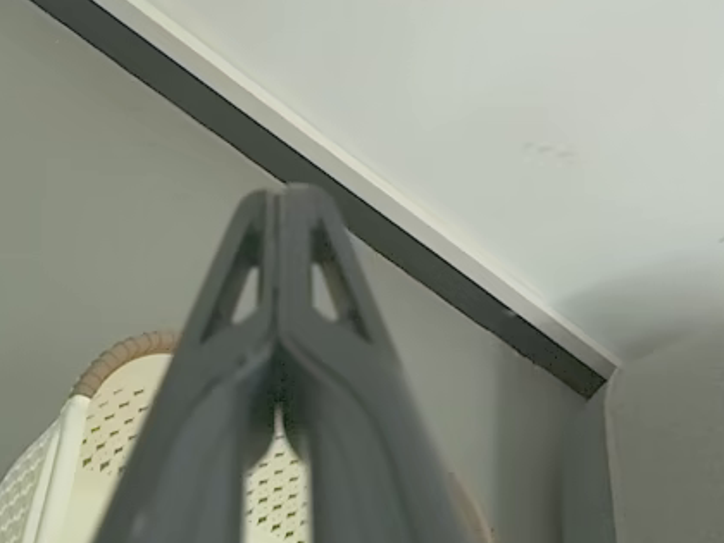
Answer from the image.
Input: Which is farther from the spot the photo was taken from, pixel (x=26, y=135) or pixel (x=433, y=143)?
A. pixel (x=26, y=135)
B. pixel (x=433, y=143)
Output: B
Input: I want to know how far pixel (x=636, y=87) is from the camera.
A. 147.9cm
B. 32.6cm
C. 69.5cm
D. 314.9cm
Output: C
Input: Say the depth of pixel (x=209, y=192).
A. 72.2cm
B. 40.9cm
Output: A
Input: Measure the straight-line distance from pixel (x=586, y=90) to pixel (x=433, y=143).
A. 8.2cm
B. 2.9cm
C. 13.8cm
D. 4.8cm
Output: C
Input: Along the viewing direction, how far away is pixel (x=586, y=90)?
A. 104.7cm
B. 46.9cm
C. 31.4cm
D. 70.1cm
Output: D
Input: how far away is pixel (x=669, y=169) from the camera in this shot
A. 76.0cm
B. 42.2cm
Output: A
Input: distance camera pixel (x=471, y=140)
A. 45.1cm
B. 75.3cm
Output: B
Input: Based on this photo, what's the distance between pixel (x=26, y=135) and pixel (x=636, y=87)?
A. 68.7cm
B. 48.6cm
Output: B
